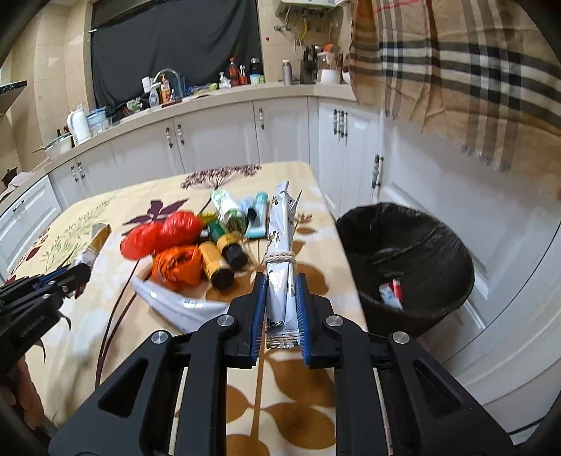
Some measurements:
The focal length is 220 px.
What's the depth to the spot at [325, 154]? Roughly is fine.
Approximately 112 centimetres.

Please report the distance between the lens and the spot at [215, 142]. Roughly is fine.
Approximately 107 centimetres.

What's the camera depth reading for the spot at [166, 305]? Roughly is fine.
Approximately 15 centimetres.

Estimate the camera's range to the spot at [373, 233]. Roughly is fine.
Approximately 44 centimetres.

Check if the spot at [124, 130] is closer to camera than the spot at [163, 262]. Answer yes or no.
No.

